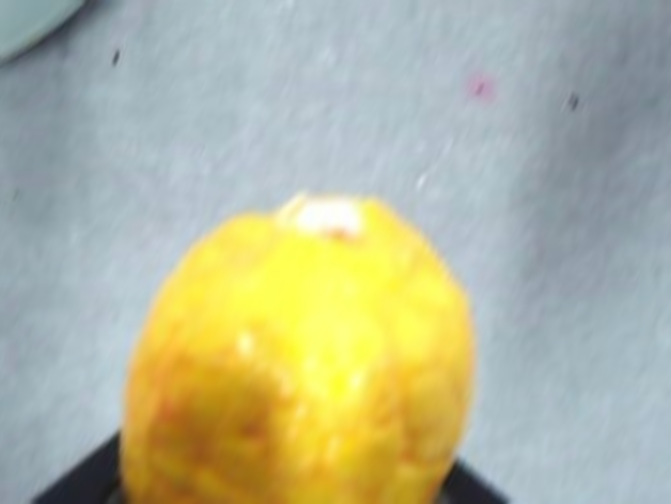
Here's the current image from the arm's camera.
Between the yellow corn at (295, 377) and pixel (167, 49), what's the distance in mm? 325 millimeters
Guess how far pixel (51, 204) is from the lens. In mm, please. 389 millimeters
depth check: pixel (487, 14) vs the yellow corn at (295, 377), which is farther pixel (487, 14)
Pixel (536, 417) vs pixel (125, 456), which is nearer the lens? pixel (125, 456)
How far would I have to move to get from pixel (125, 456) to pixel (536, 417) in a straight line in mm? 281 millimeters
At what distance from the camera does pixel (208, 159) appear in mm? 382 millimeters
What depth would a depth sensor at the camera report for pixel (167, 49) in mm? 388 millimeters
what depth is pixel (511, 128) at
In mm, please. 368 millimeters
